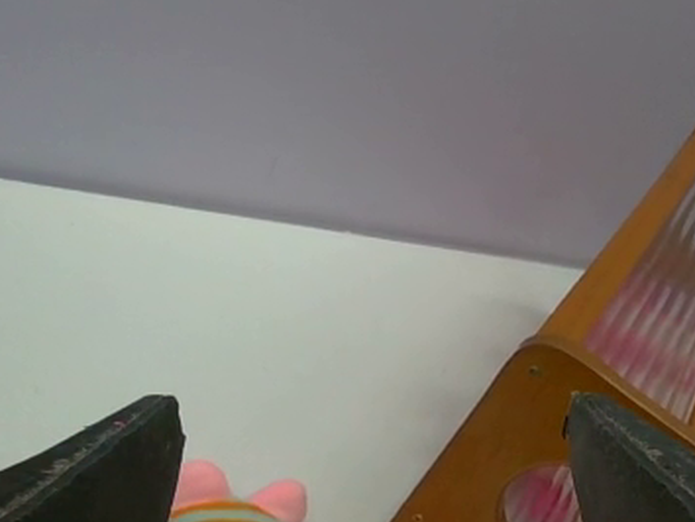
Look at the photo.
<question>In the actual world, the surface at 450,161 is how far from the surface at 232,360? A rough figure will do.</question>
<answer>About 13in.</answer>
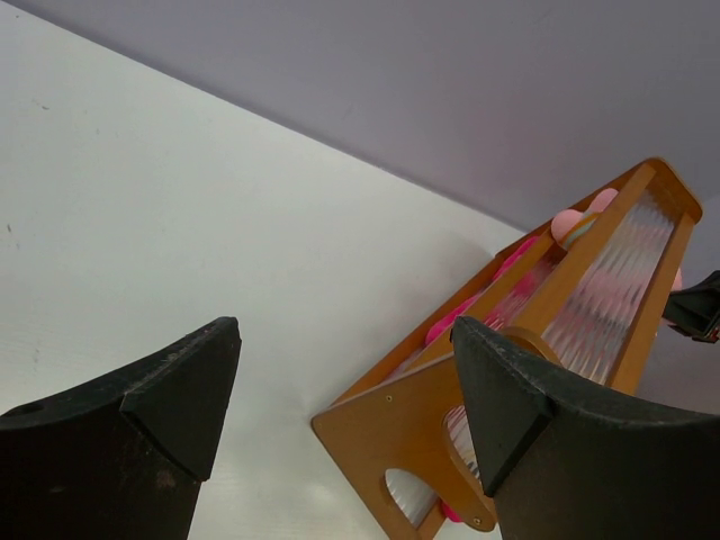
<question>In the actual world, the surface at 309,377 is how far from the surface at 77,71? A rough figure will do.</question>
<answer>About 18in.</answer>
